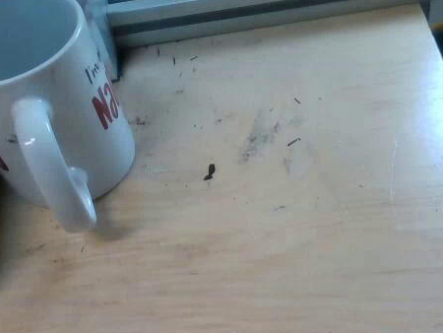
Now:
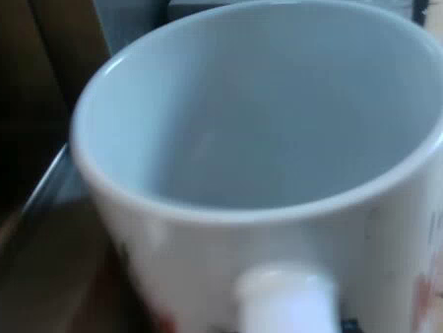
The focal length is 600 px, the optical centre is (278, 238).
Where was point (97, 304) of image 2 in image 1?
out of view
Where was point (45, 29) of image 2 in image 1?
out of view
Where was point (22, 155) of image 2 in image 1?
out of view
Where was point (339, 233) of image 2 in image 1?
[40, 81]
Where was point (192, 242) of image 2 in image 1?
out of view
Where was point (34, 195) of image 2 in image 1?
out of view
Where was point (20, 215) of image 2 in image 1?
out of view
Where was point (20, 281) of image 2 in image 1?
out of view
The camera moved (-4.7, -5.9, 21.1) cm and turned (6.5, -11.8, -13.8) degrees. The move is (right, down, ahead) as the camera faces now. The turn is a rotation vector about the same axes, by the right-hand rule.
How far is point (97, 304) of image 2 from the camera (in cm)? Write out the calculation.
In image 1: out of view, so can't triangulate
Depth ~ 16.0 cm
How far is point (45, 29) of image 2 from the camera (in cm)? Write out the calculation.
In image 1: out of view, so can't triangulate
Depth ~ 16.6 cm
